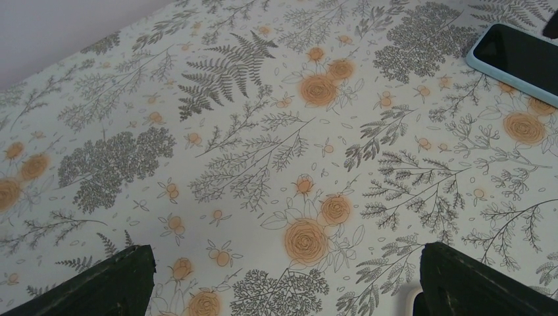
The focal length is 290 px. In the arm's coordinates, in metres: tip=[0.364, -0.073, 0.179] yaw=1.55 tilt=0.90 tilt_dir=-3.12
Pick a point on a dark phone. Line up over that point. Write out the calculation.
Dark phone: at (512, 51)
Where the gripper would land: (297, 283)
Error right in the image ≈ 0.255 m
Error up in the image ≈ 0.243 m
Image right, in the arm's axes = (cos(yaw), sin(yaw)) = (cos(1.55), sin(1.55)) = (0.021, 1.000)
Image up, in the arm's axes = (-sin(yaw), cos(yaw)) = (-1.000, 0.021)
Move = error right × image right + error up × image up = 0.255 × (0.021, 1.000) + 0.243 × (-1.000, 0.021) = (-0.238, 0.260) m
Goal = tip + move = (0.364, -0.073) + (-0.238, 0.260) = (0.126, 0.187) m
Distance to move = √((-0.238)² + 0.260²) = 0.352 m
Lined up to begin with (within 0.02 m)? 0.352 ≥ 0.02, so no
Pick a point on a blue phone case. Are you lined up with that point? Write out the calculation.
Blue phone case: at (479, 65)
Where the gripper would land: (297, 283)
Error right in the image ≈ 0.217 m
Error up in the image ≈ 0.229 m
Image right, in the arm's axes = (cos(yaw), sin(yaw)) = (cos(1.55), sin(1.55)) = (0.021, 1.000)
Image up, in the arm's axes = (-sin(yaw), cos(yaw)) = (-1.000, 0.021)
Move = error right × image right + error up × image up = 0.217 × (0.021, 1.000) + 0.229 × (-1.000, 0.021) = (-0.224, 0.222) m
Goal = tip + move = (0.364, -0.073) + (-0.224, 0.222) = (0.140, 0.149) m
Distance to move = √((-0.224)² + 0.222²) = 0.315 m
Lined up (within 0.02 m)? 0.315 ≥ 0.02, so no
